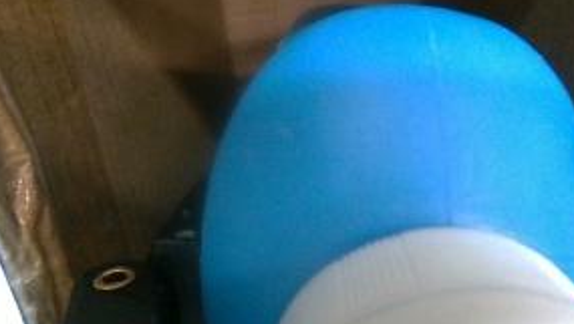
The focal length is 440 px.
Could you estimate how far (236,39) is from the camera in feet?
0.678

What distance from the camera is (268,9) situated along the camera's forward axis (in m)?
0.201

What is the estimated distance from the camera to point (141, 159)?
0.088 m

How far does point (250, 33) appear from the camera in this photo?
0.206 m

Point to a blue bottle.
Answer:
(397, 166)

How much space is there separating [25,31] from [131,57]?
3.0cm

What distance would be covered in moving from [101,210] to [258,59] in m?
0.150

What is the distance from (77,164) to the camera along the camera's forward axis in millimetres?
71

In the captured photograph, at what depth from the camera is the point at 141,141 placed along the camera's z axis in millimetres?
89

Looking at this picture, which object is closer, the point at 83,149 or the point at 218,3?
the point at 83,149

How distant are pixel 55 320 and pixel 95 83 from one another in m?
0.040

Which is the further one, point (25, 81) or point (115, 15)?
point (115, 15)

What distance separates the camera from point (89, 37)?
0.259 ft

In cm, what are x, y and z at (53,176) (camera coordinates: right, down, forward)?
(-3.3, 0.2, 6.5)

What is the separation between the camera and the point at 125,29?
9.4 cm

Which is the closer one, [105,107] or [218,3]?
[105,107]

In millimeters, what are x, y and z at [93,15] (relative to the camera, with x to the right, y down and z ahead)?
(-34, -26, 81)
